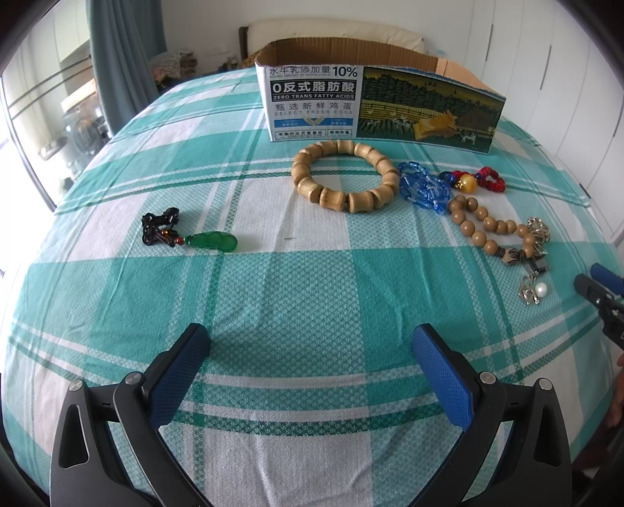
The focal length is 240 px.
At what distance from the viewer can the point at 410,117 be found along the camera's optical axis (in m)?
0.197

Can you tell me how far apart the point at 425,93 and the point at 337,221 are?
16.5 centimetres

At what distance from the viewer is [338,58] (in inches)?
11.06

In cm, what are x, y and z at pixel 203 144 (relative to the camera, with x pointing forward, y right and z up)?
(22.5, -11.6, 12.5)

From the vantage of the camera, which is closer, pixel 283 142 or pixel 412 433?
pixel 412 433

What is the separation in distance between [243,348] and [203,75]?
8.709 ft

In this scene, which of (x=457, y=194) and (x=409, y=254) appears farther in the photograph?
(x=457, y=194)

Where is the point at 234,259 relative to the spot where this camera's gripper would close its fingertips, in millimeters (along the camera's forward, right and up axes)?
(6, -44, 34)

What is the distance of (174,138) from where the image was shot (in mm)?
244

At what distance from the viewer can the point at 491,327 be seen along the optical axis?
0.108 metres

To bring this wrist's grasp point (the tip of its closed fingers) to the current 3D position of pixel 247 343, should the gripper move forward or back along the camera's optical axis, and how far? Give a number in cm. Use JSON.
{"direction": "back", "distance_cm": 2.2}

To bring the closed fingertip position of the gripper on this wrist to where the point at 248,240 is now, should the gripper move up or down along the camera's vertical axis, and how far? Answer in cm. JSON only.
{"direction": "up", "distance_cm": 4.6}

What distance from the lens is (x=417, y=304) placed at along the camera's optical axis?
0.119m

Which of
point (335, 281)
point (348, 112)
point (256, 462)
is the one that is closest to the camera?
point (256, 462)

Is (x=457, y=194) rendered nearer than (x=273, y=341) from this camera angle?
No

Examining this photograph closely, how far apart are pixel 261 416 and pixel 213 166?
0.200 meters

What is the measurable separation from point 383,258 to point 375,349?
5.4 cm

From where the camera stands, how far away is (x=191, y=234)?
149 millimetres

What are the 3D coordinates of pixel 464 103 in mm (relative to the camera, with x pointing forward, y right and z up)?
(174, 163, 162)

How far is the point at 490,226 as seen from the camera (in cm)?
14.6

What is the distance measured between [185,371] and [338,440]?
0.071 meters

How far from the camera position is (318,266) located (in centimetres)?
13.3

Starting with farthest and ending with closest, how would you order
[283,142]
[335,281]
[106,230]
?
[283,142] → [106,230] → [335,281]

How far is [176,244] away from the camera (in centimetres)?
14.4

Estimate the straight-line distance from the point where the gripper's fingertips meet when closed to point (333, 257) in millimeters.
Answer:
39

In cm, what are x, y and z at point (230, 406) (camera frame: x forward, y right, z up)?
(9.0, -3.6, -6.7)

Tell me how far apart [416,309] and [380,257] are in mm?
37
